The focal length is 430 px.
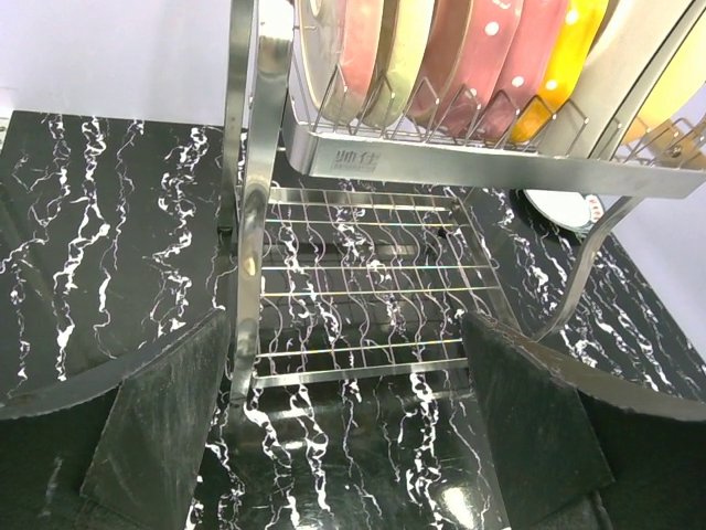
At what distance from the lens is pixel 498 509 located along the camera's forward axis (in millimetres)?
513

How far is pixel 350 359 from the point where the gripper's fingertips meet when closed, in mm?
439

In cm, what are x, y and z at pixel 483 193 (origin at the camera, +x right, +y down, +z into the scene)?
(26.2, -15.3, 87.2)

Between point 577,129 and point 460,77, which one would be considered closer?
point 460,77

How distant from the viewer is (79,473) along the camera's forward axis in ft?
0.219

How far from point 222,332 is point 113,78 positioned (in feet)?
2.267

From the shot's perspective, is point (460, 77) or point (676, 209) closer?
point (460, 77)

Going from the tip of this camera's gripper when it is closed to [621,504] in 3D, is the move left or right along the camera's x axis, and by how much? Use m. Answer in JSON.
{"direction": "right", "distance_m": 0.045}

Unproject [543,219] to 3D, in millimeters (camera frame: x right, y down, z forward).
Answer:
(388, -102, 879)

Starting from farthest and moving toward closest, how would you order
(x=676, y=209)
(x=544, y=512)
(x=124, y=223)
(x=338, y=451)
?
1. (x=676, y=209)
2. (x=124, y=223)
3. (x=338, y=451)
4. (x=544, y=512)

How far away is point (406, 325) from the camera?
24.93 inches

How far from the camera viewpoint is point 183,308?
552 millimetres

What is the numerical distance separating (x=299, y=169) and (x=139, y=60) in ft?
1.801

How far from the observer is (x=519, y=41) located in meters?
0.254

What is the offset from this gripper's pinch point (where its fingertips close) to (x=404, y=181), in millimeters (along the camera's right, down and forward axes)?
(35, -77, 134)

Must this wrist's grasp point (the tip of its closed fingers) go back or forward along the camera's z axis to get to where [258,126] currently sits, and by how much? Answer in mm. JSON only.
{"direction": "forward", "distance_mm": 120}

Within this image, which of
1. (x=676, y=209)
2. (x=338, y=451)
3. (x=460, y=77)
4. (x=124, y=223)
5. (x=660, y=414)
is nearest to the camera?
(x=660, y=414)

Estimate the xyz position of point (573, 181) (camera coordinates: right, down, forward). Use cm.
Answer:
(16.3, -6.5, 31.9)

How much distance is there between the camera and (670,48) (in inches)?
9.98

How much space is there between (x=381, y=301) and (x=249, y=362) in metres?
0.271

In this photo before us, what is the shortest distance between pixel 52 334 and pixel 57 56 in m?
0.411

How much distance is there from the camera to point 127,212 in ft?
2.015

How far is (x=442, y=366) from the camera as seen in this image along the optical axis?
606 mm

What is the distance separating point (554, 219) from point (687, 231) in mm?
237

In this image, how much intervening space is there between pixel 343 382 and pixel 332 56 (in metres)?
0.411

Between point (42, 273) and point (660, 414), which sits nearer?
point (660, 414)

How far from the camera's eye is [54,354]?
478 millimetres
